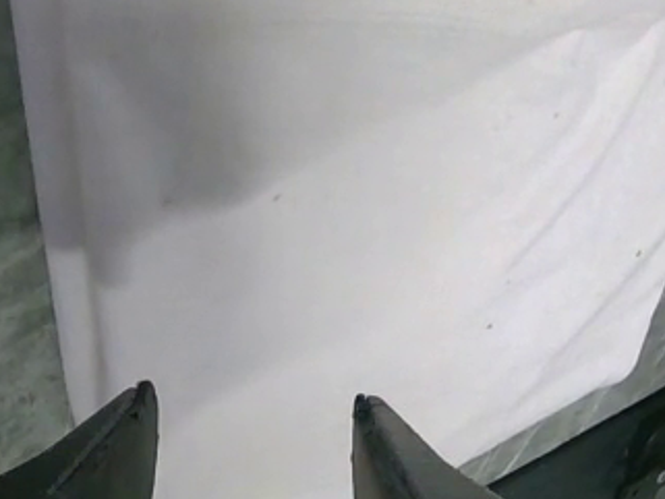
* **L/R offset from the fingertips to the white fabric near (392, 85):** 3 cm right
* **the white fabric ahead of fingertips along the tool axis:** 10 cm
